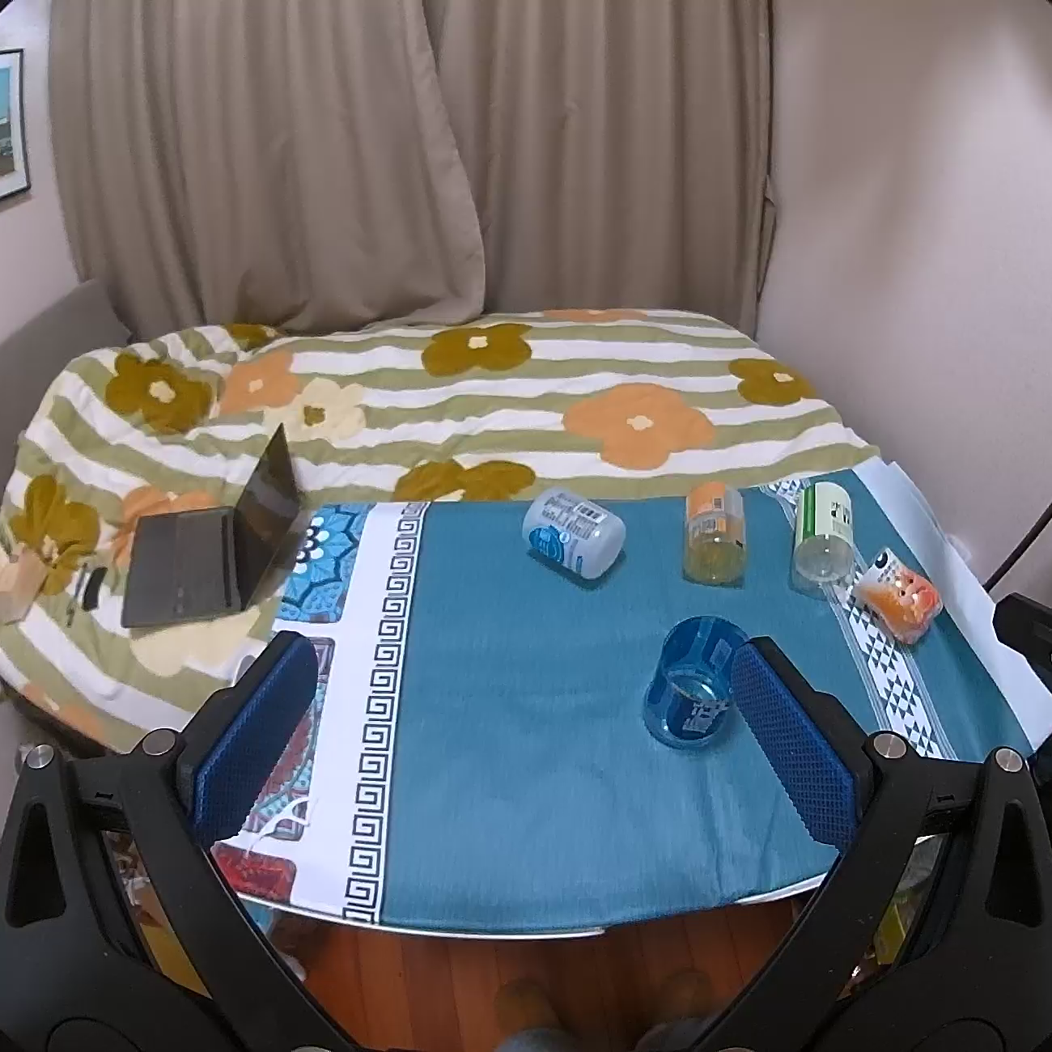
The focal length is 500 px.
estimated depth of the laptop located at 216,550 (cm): 73
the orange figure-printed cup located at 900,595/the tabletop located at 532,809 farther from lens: orange figure-printed cup
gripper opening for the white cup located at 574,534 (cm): 9
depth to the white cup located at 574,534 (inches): 16
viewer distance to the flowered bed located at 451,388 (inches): 41
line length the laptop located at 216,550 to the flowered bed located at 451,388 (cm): 58
